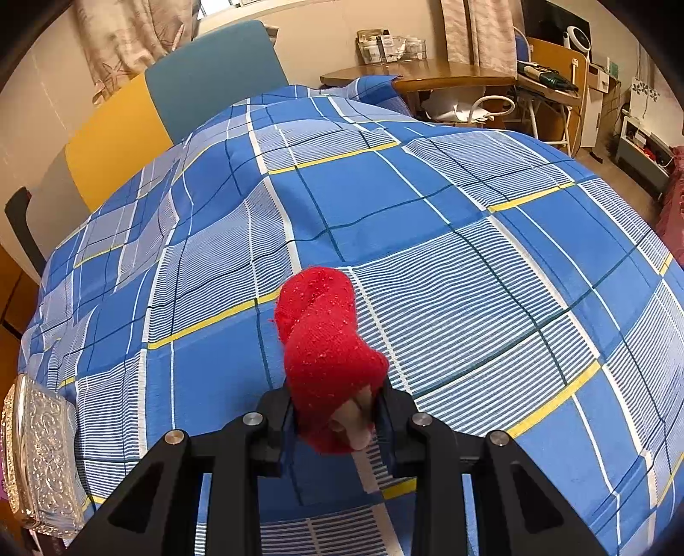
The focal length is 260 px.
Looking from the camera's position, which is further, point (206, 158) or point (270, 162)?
point (206, 158)

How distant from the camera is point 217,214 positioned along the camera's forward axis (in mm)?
306

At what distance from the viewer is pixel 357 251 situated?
0.209 meters

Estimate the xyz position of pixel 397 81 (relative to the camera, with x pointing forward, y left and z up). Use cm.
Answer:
(45.7, -14.8, 52.1)

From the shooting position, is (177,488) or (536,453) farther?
(536,453)

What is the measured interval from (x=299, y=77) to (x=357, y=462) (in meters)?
1.193

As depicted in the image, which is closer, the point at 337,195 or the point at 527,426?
the point at 527,426

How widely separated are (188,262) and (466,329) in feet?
0.926

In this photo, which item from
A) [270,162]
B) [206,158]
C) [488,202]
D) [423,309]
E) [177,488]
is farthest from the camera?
[206,158]

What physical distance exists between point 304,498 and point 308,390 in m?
0.087

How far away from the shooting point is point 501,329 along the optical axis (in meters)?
0.145

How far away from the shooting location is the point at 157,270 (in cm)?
26.9

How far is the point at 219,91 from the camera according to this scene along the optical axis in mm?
514

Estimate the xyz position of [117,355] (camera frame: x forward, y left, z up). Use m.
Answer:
(0.214, 0.246, -0.064)

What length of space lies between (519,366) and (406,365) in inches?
2.89

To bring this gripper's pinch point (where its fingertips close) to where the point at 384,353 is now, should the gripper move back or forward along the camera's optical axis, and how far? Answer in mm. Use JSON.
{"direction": "forward", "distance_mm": 29}

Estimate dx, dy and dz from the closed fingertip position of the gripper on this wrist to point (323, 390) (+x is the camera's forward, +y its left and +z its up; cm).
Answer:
(-4.0, 0.6, 0.4)

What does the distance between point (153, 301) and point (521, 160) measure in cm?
47.3

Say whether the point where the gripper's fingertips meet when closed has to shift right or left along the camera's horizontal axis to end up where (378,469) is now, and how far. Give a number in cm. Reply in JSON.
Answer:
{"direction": "right", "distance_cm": 2.2}

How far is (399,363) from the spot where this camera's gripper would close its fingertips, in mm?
44

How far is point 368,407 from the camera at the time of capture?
0.312 ft

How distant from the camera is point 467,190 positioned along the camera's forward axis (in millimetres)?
222

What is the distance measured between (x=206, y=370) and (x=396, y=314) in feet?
0.486

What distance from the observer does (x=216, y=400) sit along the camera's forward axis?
166 mm

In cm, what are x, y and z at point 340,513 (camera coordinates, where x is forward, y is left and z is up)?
(10.9, -0.3, -11.8)

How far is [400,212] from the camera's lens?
8.78 inches

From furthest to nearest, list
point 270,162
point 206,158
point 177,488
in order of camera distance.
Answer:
point 206,158, point 270,162, point 177,488
